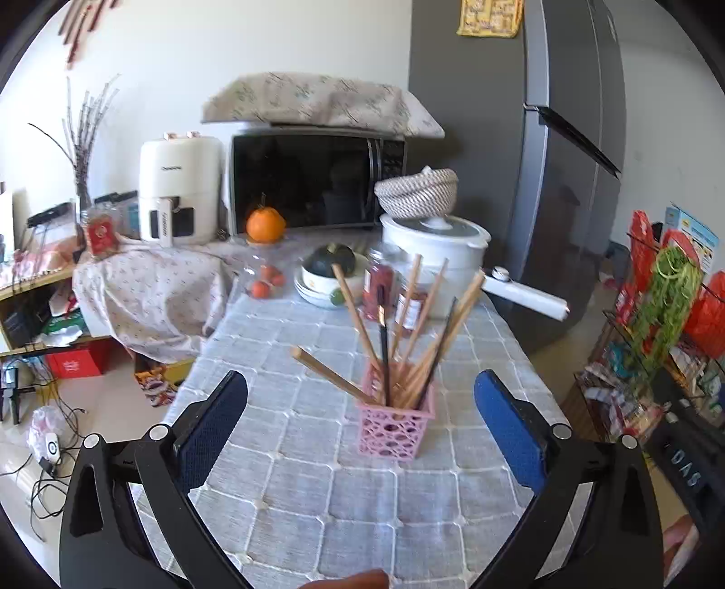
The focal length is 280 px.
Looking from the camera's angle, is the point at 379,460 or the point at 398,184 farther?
the point at 398,184

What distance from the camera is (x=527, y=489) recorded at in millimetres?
234

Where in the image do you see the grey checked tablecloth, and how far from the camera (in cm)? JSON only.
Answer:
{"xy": [317, 499], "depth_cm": 23.9}

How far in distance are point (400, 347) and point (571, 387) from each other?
0.50 m

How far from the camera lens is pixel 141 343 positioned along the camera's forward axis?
1.869ft

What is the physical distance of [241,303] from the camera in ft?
1.87

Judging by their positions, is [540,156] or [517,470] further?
[540,156]

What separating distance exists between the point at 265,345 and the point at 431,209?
397 millimetres

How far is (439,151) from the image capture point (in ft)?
2.62

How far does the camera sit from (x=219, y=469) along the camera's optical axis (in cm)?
25.0

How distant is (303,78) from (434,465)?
75.0 centimetres

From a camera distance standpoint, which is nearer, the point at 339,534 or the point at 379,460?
the point at 339,534

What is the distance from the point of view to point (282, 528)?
20.0cm

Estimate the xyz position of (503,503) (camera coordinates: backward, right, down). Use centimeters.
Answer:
(-22.4, 16.2, 23.8)

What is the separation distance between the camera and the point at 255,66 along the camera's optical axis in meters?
0.64

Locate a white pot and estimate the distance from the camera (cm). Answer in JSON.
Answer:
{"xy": [435, 253], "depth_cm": 48.9}

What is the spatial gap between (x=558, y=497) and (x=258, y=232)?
57.9 centimetres

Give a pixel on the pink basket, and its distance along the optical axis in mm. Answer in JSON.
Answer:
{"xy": [395, 425], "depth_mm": 260}

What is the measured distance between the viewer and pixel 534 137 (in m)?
0.48

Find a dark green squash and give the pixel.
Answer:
[329, 262]

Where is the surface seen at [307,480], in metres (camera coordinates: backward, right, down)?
(-0.259, -0.061, 0.206)

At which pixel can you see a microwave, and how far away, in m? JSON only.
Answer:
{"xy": [317, 181], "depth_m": 0.629}
